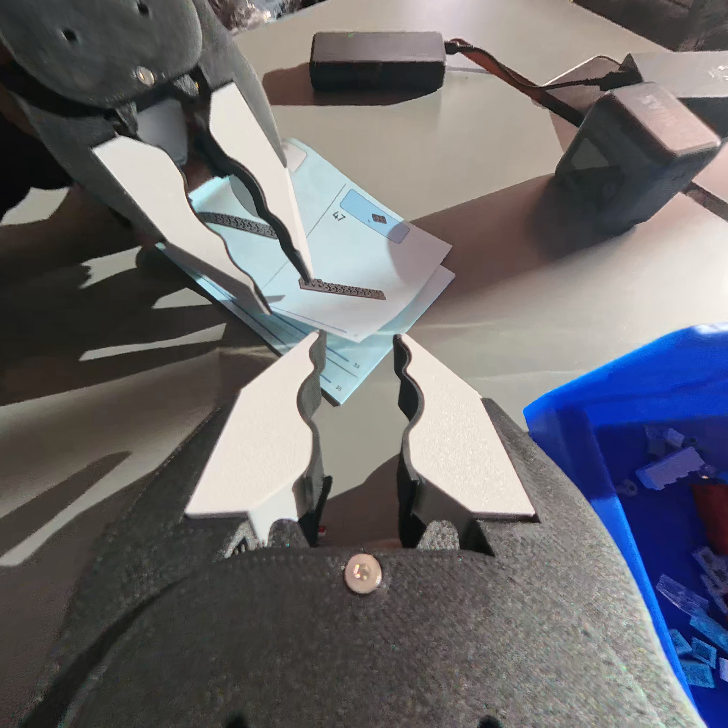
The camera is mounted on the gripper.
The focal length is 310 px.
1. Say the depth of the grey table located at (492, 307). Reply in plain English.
I'd estimate 8.4 inches.
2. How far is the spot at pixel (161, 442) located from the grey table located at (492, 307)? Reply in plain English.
I get 9.0 inches.
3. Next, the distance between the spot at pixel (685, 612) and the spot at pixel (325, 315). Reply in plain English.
Straight line: 9.7 inches.
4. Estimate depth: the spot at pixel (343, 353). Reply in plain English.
I'd estimate 7.9 inches.
